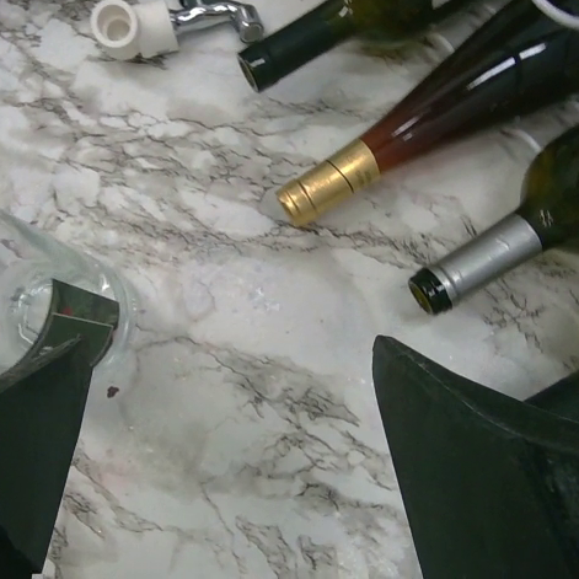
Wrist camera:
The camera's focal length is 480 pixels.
[request] Does the end effector need a leftward or rightward shift to align with the wine bottle at (385, 14)?
(1) left
(2) right
[reply] (2)
[request] Going 40 cm along the direction the fingers point: short of the wine bottle at (385, 14) still?
(1) No
(2) Yes
[reply] (1)
[request] Is the fingertip distance to the white cap at (130, 31) shorter than 13 cm?
(1) Yes
(2) No
[reply] (2)
